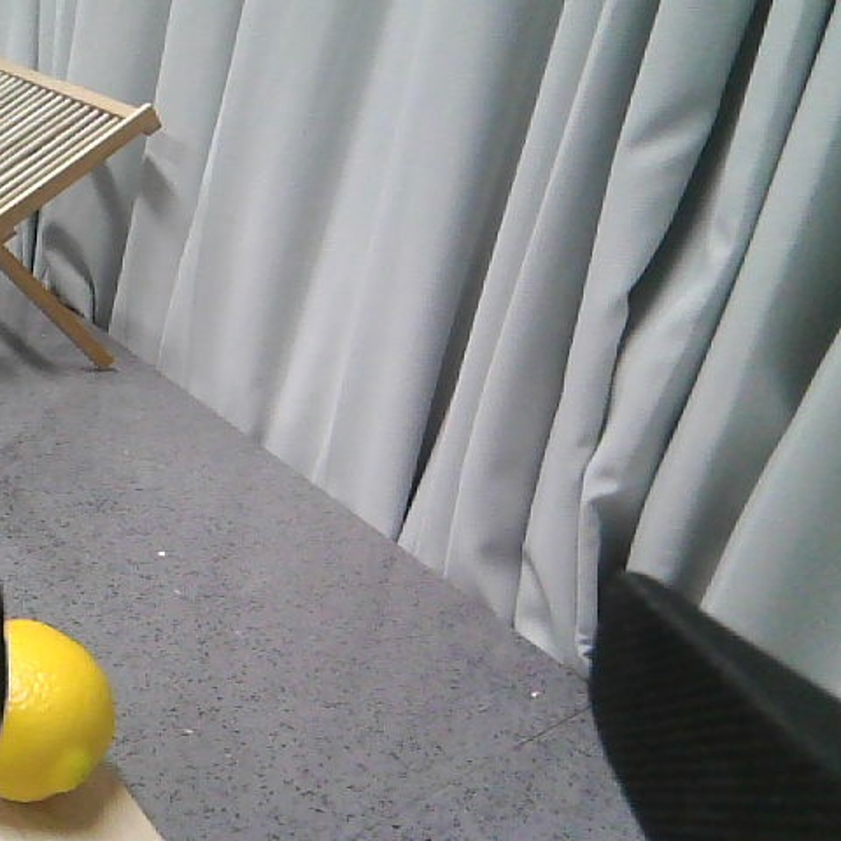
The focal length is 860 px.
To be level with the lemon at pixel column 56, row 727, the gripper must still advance 17.4 cm.
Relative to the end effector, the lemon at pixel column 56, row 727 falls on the left.
